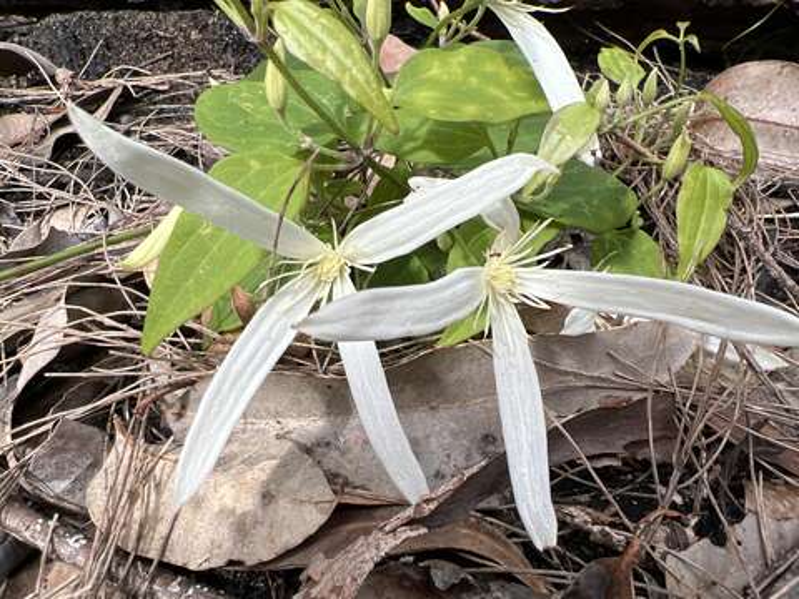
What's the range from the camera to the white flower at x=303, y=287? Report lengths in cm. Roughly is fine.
Roughly 16 cm.
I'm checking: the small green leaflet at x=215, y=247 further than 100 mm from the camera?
Yes.
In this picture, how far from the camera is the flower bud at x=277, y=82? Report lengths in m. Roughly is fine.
Roughly 0.16 m.
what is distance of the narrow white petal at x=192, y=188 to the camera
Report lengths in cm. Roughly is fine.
Roughly 14 cm.
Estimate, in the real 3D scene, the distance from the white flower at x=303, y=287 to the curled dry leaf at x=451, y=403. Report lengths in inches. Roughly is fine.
Roughly 1 in.
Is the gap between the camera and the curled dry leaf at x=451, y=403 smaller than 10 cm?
No.
